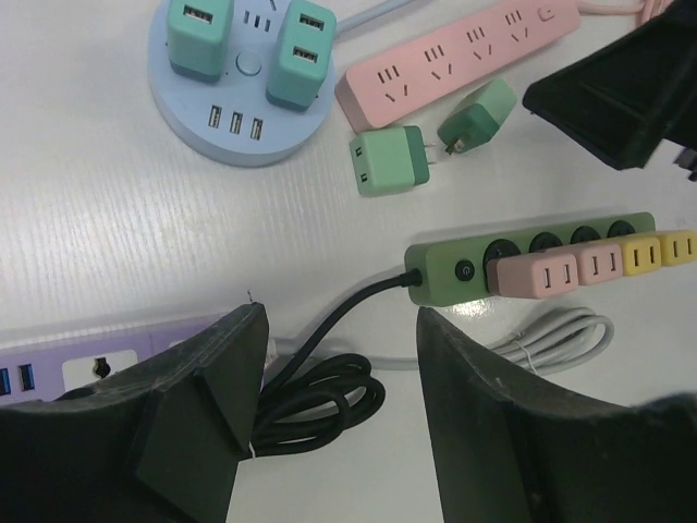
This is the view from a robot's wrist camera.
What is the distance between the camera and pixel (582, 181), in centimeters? 38.8 centimeters
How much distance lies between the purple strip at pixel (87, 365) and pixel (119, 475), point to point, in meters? 0.185 meters
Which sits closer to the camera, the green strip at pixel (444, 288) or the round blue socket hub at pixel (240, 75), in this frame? the round blue socket hub
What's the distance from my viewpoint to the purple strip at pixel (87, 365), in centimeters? 21.3 centimeters
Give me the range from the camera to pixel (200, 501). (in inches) 3.5 inches
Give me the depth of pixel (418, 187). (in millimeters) 322 millimeters
